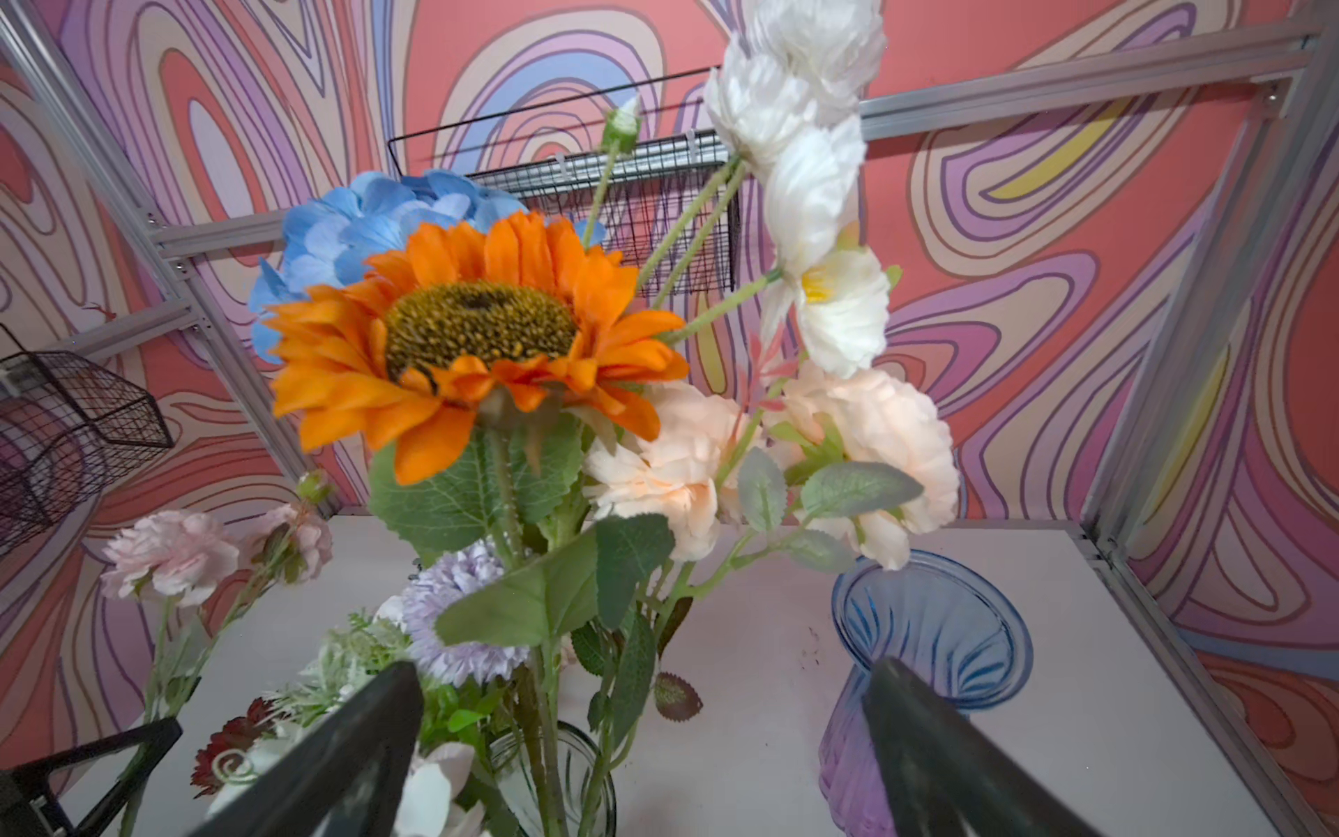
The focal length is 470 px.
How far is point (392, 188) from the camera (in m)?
0.208
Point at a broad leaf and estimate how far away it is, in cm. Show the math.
Position in the image: (848, 489)
Endpoints: (801, 498), (910, 477)
Size in pixels = √((910 − 801)² + (498 − 477)²) = 111 px
Actual size ≈ 3.5 cm
Depth = focal length × actual size ÷ size in pixels = 470 × 3.5 ÷ 111 = 14.8 cm
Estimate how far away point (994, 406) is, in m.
0.545
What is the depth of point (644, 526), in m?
0.136
